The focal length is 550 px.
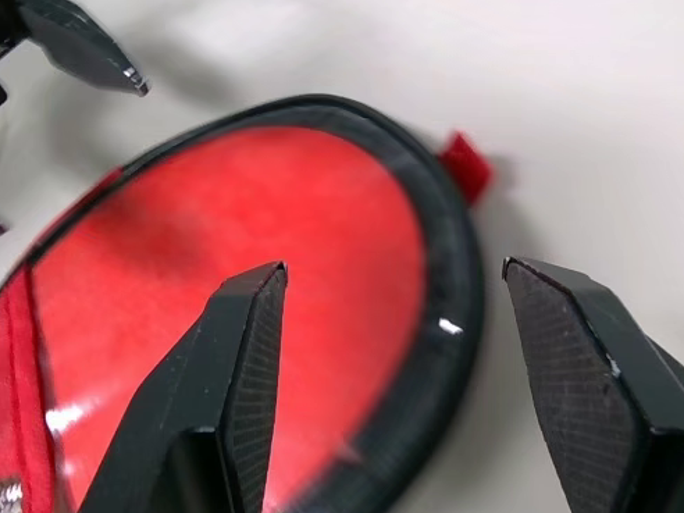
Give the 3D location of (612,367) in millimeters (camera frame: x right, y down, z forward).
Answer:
(33, 13, 67)

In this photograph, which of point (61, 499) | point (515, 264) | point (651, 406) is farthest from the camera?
point (61, 499)

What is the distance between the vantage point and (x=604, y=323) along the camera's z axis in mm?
73

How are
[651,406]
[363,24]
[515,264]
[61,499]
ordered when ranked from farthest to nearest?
[363,24], [61,499], [515,264], [651,406]

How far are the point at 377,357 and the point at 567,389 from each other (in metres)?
0.07

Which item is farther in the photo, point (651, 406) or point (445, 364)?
point (445, 364)

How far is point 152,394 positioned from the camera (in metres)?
0.07

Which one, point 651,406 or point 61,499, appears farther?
point 61,499

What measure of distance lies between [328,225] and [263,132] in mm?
56

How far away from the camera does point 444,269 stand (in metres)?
0.15

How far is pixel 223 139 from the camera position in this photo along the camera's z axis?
0.21m

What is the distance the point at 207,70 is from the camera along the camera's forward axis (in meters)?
0.28

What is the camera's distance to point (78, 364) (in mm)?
187

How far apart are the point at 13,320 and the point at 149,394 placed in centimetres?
16.6

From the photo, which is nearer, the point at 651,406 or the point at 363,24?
the point at 651,406

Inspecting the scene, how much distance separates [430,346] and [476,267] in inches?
1.09

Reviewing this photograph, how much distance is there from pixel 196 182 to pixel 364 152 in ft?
0.22

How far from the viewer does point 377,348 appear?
144mm

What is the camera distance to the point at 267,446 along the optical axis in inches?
3.12

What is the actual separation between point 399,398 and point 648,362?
0.250ft

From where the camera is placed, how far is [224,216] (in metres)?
0.20

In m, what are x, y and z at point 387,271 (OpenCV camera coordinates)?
(0.013, 0.004, 0.157)

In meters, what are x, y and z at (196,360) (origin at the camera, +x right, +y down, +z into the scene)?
(-0.018, 0.013, 0.070)
